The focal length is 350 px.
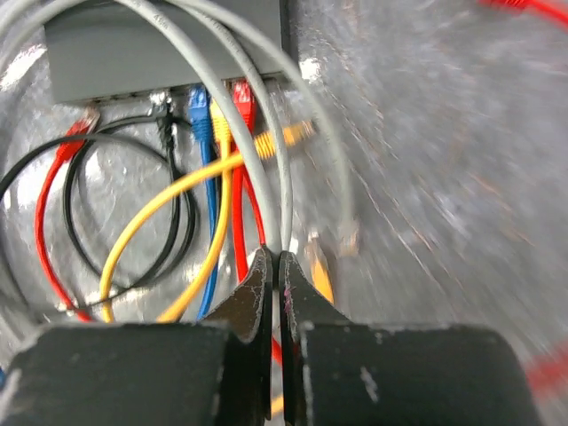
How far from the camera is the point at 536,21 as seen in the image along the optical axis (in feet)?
0.589

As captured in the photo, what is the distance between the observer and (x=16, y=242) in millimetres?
291

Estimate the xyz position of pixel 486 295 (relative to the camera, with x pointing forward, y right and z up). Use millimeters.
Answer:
(205, 122, -49)

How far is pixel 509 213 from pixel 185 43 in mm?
210

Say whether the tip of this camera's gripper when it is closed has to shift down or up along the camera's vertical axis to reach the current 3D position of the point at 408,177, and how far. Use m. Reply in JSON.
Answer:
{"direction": "up", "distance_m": 0.042}

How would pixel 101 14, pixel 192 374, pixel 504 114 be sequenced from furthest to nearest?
pixel 101 14 → pixel 504 114 → pixel 192 374

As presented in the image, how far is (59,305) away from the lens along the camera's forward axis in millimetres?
289

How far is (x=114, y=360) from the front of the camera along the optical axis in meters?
0.032

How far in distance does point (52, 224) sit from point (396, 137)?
0.269m

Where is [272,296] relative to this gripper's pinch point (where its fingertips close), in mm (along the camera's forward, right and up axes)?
(-54, -1, -2)

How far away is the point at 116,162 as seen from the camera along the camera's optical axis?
10.02 inches

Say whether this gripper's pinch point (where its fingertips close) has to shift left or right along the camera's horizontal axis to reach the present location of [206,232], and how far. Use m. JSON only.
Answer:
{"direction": "left", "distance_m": 0.052}

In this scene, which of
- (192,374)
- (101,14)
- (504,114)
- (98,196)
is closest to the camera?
(192,374)

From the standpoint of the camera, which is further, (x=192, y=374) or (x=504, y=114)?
(x=504, y=114)

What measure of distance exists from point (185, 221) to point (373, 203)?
0.425ft

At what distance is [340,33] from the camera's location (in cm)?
20.4

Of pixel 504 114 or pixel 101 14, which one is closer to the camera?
pixel 504 114

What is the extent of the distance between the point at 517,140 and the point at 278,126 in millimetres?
134

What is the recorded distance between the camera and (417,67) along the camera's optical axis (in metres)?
0.196

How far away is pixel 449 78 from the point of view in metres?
0.193

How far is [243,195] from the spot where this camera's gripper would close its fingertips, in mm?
94

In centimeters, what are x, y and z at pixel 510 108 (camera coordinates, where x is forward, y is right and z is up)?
(18.8, 12.5, 5.8)

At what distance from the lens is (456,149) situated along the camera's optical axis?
198mm

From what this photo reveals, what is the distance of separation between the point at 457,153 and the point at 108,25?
22.3cm

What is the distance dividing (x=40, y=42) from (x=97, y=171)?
0.343 ft

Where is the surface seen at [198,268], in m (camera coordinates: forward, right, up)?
(0.250, -0.061, -0.039)

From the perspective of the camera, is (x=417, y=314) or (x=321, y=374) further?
(x=417, y=314)
